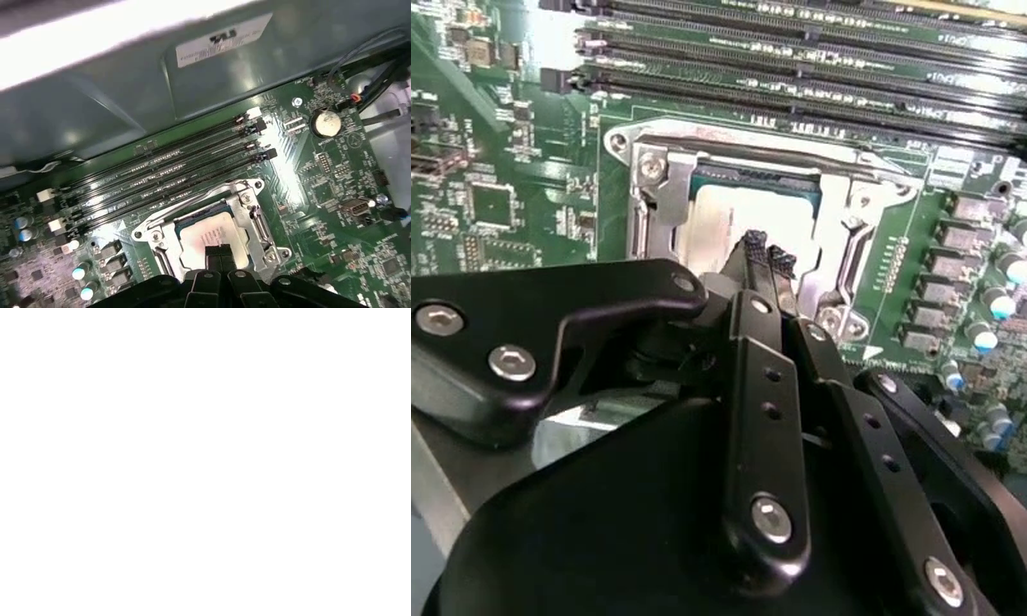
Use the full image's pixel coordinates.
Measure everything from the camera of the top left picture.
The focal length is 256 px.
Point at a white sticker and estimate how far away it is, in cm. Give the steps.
Pixel: (226, 40)
Edge pixels: (176, 57), (267, 24)
Apparent size = sqrt((267 - 176)**2 + (57 - 24)**2) = 97 px
Actual size ~ 3.0 cm
Depth = focal length * actual size / apparent size = 256 * 3.0 / 97 = 7.9 cm
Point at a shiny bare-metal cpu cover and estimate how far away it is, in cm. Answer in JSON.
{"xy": [253, 221], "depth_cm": 18.3}
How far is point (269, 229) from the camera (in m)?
0.185
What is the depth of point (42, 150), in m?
0.128
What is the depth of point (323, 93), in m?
0.197
